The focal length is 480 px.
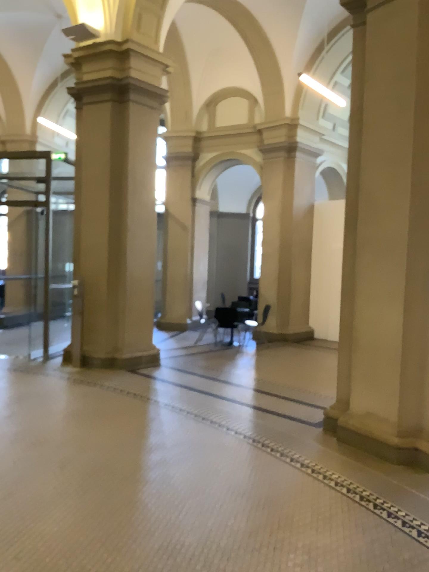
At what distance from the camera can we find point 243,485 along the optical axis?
3.51 meters

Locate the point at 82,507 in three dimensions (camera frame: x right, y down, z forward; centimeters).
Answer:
(-84, 147, 311)

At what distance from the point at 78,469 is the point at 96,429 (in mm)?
855

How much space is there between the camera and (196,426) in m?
4.69

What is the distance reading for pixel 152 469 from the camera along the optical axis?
3.70m

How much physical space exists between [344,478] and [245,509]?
93 cm

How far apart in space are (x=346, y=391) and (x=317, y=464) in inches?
33.5

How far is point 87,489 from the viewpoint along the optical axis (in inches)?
132

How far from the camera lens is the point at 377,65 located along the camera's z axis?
13.8 feet

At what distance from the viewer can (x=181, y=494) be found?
3.33 meters

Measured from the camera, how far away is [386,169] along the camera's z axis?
4.12 meters

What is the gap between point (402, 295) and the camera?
12.8 feet

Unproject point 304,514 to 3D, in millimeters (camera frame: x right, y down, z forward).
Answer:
(585, 1517, 3129)

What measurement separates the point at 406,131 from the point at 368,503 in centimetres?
286

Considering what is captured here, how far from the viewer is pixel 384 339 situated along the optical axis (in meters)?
4.11

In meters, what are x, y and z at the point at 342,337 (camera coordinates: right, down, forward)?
(1.19, 0.54, 4.49)
